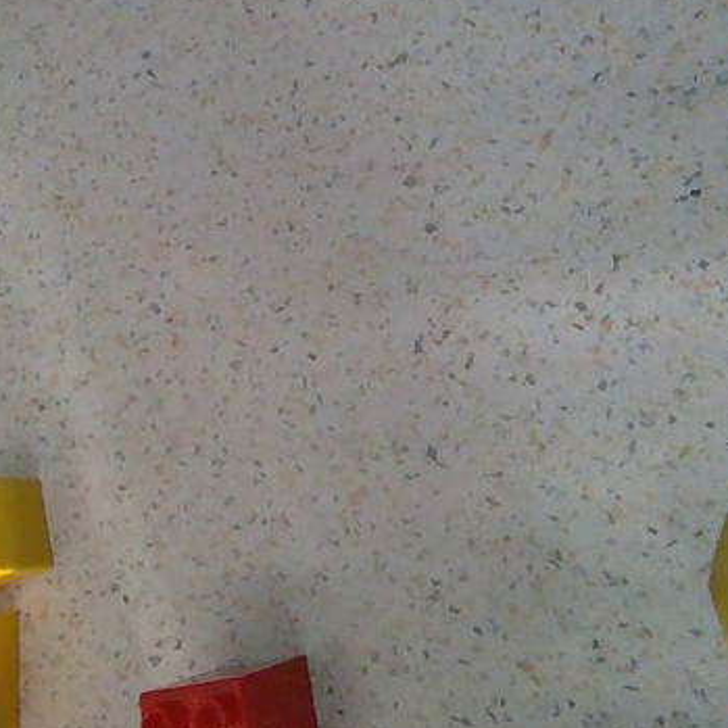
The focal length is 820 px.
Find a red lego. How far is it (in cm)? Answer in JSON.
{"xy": [265, 701], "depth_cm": 20.7}
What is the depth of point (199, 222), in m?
0.293
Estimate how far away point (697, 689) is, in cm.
19.1
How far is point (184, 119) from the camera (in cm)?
30.9
